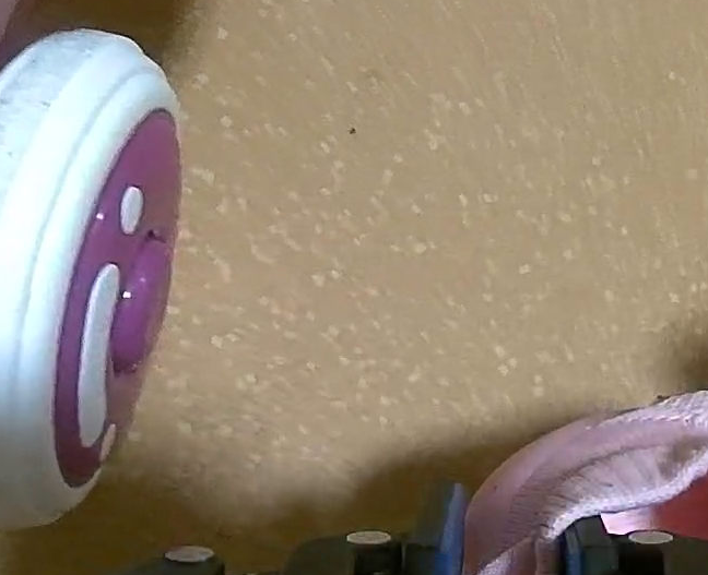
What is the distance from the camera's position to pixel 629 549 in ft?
0.32

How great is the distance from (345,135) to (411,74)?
1.85 inches

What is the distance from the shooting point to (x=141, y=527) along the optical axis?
260 millimetres

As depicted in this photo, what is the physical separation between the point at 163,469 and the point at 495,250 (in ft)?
0.51

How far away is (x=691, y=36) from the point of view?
1.327 feet

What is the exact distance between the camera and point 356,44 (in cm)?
36.2

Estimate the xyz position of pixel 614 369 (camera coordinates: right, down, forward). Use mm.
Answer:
(102, 32, 309)

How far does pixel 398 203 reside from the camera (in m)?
0.33

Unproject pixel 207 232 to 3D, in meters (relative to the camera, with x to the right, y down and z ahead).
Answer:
(-0.057, -0.021, 0.310)

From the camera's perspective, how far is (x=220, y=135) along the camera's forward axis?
33.0 cm

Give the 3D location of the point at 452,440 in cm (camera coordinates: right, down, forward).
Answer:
(3.5, 5.5, 28.8)

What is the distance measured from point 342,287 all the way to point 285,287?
2.1 centimetres

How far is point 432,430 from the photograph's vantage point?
289 mm

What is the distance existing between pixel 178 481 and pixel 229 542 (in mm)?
27

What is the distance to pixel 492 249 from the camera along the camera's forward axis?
0.33m

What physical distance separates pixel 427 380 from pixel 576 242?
0.09 meters

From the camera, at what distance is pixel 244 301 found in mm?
300
